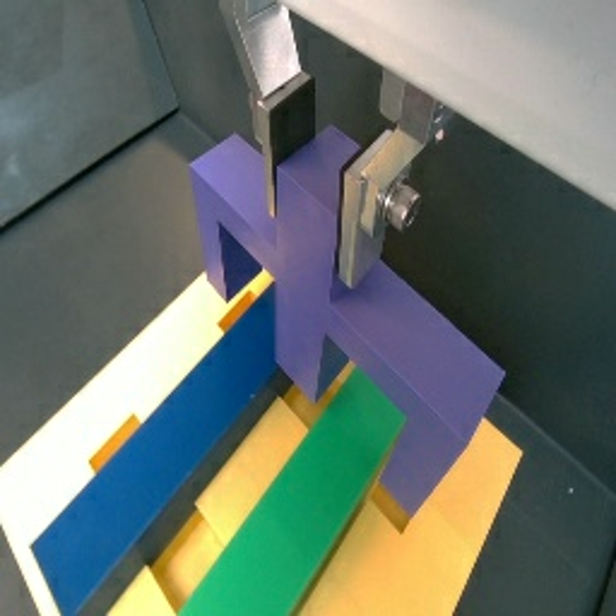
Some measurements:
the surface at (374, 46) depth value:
0.077 m
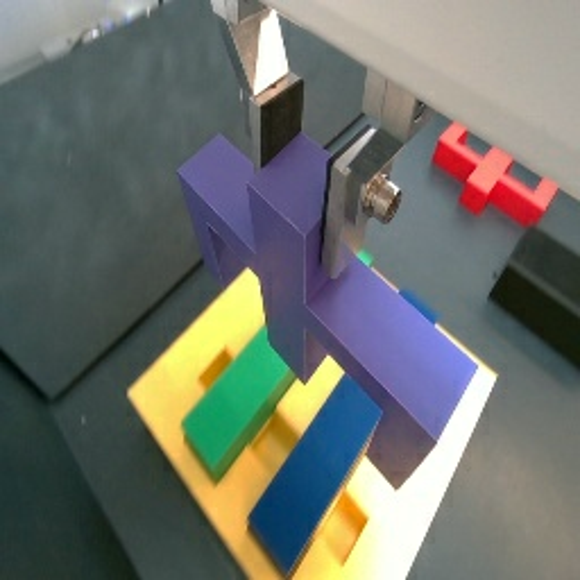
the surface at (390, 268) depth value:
0.438 m
